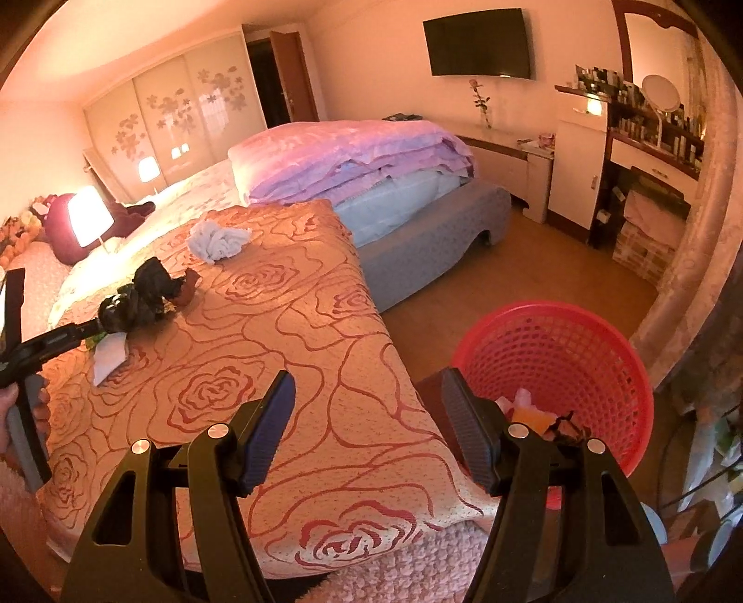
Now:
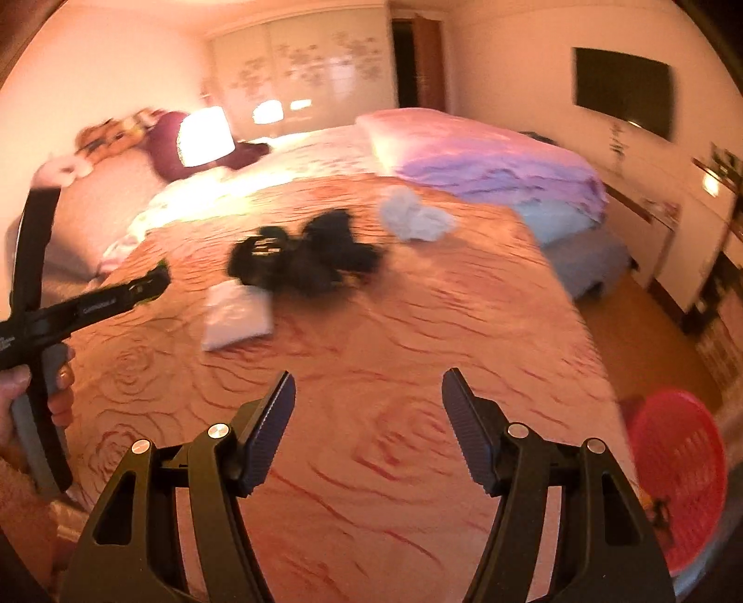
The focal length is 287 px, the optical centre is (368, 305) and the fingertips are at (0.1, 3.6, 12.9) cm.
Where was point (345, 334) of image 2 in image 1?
[166, 346]
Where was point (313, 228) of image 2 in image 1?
[136, 278]
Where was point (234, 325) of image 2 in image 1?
[108, 362]
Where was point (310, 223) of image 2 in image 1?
[135, 275]
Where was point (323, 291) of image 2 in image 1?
[154, 321]
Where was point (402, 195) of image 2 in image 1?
[200, 229]
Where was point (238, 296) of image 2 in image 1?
[107, 343]
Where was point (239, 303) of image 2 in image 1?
[108, 347]
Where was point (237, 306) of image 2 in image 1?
[108, 350]
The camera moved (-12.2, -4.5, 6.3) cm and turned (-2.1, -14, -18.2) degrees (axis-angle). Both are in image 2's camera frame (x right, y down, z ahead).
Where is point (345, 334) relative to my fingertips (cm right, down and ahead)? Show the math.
In image 1: (166, 346)
Lens distortion: too large to triangulate
Depth by eye ≈ 20.7 cm
Right of the camera = (x - centre x) × depth / focal length = (345 - 368) × 20.7 / 287 = -1.7 cm
Down from the camera = (y - centre y) × depth / focal length = (334 - 305) × 20.7 / 287 = 2.1 cm
Offset = (right, down, depth) - fingertips = (-1.7, 2.1, 20.7) - (0.1, 3.6, 12.9) = (-1.8, -1.5, 7.8) cm
Would closing now pinch that exact spot? no
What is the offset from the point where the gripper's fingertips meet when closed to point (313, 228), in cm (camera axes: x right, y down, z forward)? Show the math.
In image 1: (136, 278)
Lens distortion: too large to triangulate
Depth by eye ≈ 21.9 cm
Right of the camera ≈ -4.4 cm
Down from the camera ≈ -6.1 cm
Offset = (right, down, depth) - fingertips = (-4.4, -6.1, 21.9) - (0.1, 3.6, 12.9) = (-4.5, -9.7, 9.0) cm
Would closing now pinch that exact spot? no
